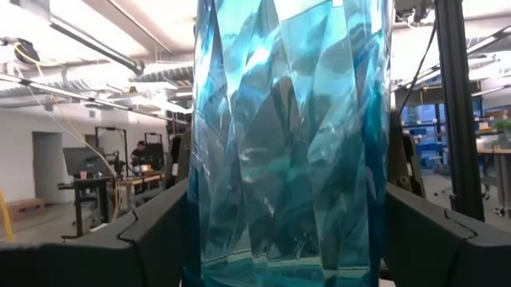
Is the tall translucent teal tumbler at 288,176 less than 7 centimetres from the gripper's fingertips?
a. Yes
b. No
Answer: a
